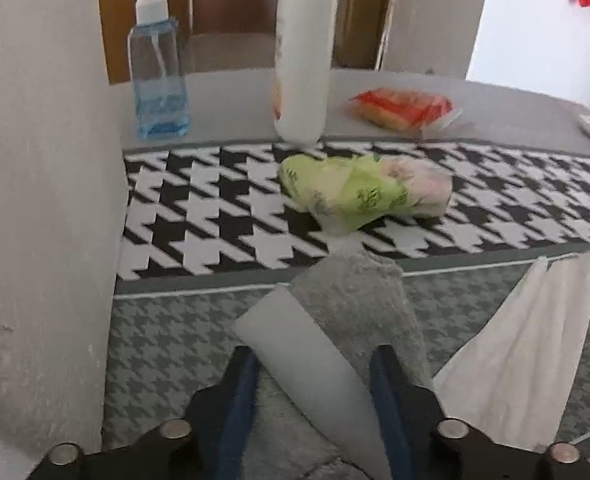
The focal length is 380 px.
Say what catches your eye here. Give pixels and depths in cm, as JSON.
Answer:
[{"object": "rolled grey sock", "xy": [297, 442], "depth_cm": 9.9}]

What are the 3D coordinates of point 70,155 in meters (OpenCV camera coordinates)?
(-0.083, -0.032, 0.121)

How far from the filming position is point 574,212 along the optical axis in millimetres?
230

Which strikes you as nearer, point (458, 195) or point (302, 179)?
point (302, 179)

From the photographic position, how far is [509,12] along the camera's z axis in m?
0.976

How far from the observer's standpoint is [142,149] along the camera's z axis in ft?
0.842

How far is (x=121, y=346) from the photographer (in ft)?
0.475

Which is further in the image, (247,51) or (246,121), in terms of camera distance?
(247,51)

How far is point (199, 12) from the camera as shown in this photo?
304.1 cm

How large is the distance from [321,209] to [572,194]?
0.724 ft

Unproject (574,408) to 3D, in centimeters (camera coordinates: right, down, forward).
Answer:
(12.4, 7.4, 12.5)

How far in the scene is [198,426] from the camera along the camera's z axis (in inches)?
3.14

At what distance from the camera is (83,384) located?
108mm

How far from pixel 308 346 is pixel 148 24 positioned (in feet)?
0.745

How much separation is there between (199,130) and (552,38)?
1.428m

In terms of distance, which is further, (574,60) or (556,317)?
(574,60)

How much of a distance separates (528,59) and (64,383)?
1533 millimetres

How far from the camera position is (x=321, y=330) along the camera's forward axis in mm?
117
